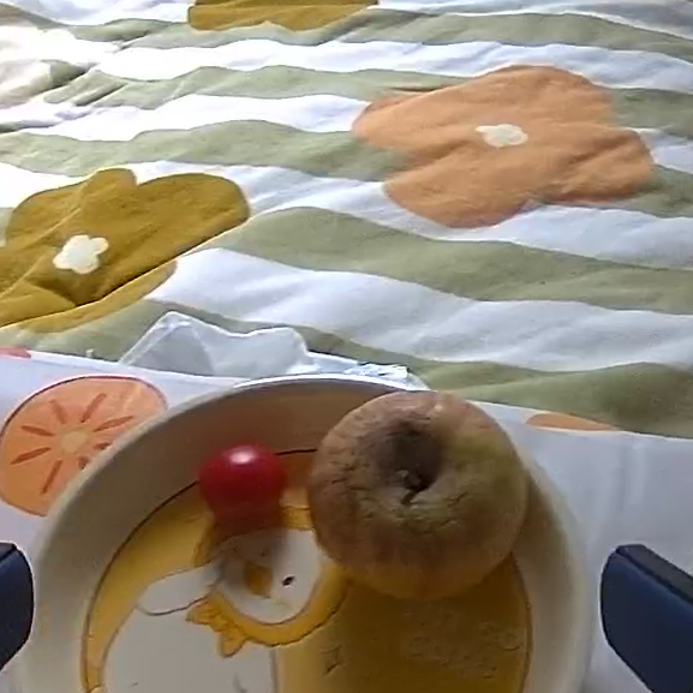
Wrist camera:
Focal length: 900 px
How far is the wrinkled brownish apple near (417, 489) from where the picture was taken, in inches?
11.1 inches

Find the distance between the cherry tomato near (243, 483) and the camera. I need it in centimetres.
33.5 centimetres

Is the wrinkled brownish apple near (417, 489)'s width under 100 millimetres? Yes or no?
Yes

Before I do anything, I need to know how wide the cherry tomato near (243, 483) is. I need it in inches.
1.3 inches

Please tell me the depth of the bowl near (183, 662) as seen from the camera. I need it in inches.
12.1 inches

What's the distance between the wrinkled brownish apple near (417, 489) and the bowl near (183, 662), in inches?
4.2 inches

